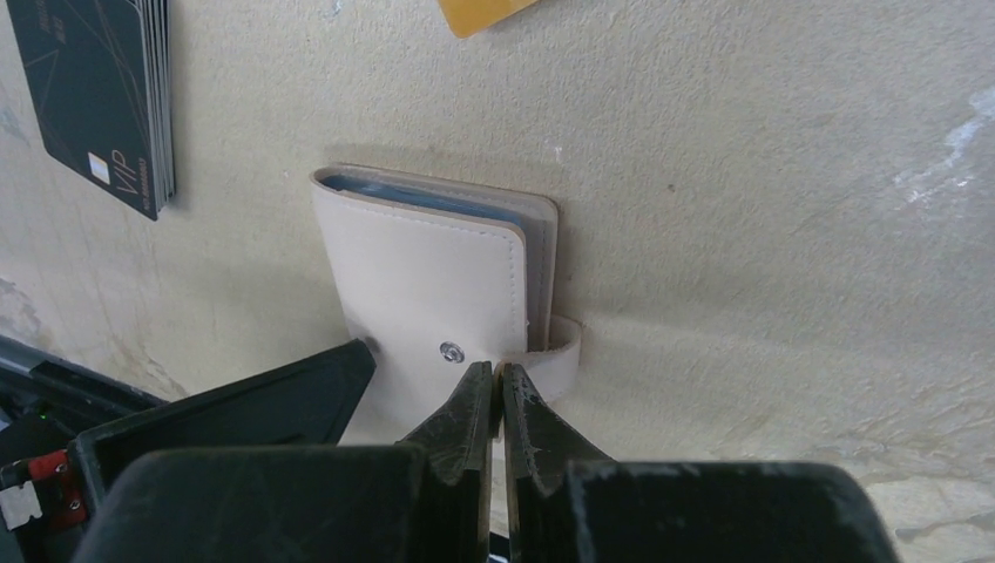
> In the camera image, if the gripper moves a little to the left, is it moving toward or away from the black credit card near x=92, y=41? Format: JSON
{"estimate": "toward"}
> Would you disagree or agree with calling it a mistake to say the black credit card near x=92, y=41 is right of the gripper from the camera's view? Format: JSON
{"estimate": "agree"}
